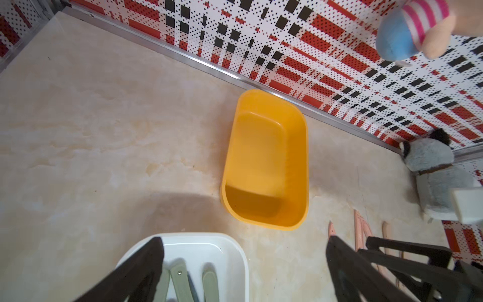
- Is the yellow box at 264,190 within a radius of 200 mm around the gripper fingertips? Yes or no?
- no
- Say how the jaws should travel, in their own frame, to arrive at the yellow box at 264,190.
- 43 mm right, then 145 mm down, then 219 mm forward
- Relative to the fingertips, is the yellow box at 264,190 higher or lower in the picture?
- higher
